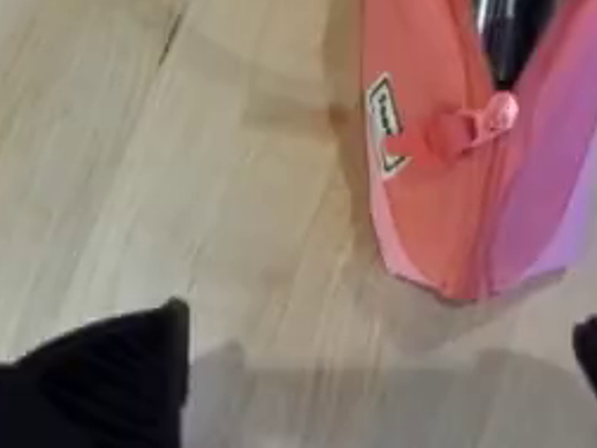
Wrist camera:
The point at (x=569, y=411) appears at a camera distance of 35.0 cm.
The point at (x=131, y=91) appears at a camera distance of 39.7 cm.
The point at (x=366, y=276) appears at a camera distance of 36.8 cm.
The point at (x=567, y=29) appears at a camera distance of 30.3 cm.
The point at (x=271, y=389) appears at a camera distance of 35.5 cm.
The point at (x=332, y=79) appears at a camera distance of 39.4 cm.
